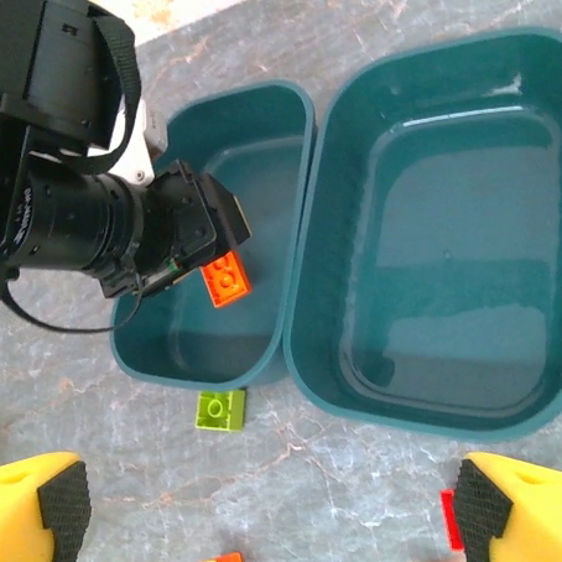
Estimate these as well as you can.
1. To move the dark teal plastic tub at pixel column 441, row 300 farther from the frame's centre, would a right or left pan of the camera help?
Left.
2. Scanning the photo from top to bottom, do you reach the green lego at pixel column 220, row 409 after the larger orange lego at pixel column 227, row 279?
Yes.
